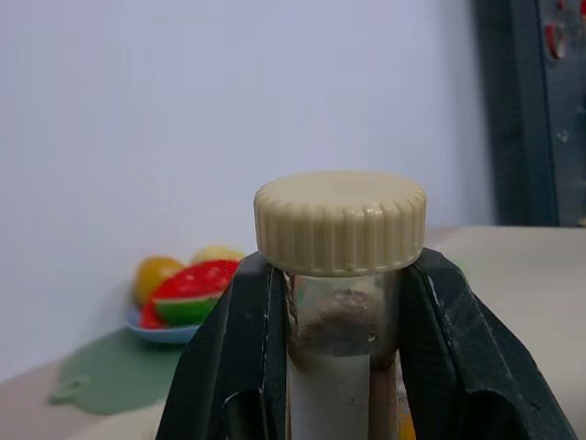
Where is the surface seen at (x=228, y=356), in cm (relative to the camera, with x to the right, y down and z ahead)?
(-0.9, 2.0, 6.4)

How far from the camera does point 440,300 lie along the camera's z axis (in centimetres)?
7.1

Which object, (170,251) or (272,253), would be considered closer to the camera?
(272,253)

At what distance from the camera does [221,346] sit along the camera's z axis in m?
0.066

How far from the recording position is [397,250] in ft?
0.248

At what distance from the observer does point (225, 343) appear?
0.218 ft

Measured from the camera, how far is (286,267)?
79 millimetres

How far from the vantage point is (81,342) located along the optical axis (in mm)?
560

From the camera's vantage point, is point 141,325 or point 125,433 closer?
point 125,433

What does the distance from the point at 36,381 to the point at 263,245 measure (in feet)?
1.666

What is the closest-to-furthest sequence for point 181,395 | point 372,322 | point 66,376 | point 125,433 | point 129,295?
1. point 181,395
2. point 372,322
3. point 125,433
4. point 66,376
5. point 129,295

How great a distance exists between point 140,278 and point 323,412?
1.715 feet

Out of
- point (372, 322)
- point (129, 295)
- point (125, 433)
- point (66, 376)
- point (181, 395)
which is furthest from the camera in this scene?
point (129, 295)

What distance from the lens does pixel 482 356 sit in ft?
0.203

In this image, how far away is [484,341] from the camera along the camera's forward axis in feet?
0.210

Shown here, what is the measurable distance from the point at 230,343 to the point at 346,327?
24mm

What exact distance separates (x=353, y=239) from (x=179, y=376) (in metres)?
0.034

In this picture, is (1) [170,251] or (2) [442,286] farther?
(1) [170,251]

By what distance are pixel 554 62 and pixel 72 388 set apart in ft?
3.934

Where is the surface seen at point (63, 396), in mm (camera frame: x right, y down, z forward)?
(-228, 175, 431)

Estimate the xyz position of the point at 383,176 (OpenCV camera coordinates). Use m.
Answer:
(0.019, -0.009, 0.091)

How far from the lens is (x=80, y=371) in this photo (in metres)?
0.473
